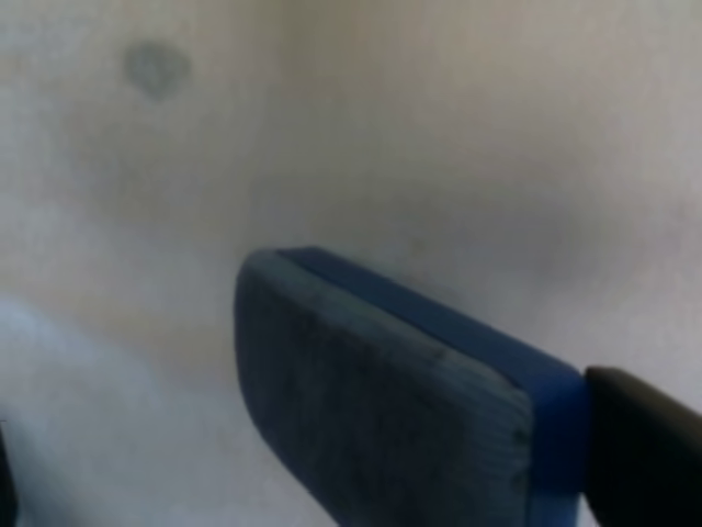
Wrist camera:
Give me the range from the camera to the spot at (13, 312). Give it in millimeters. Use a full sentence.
The spot at (13, 312) sits 270 mm from the camera.
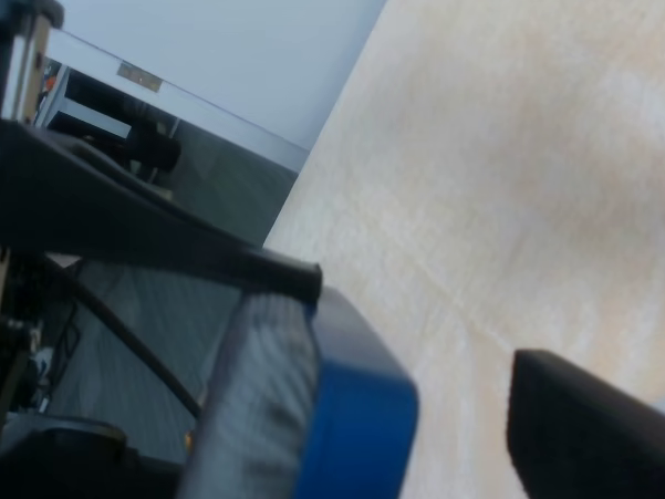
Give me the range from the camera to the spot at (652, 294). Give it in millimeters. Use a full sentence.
The spot at (652, 294) sits 357 mm from the camera.
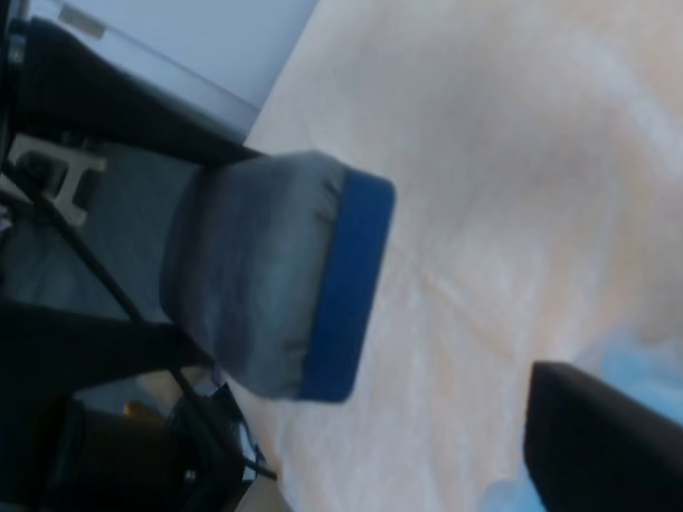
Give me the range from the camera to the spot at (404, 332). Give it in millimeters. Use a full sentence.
The spot at (404, 332) sits 469 mm from the camera.
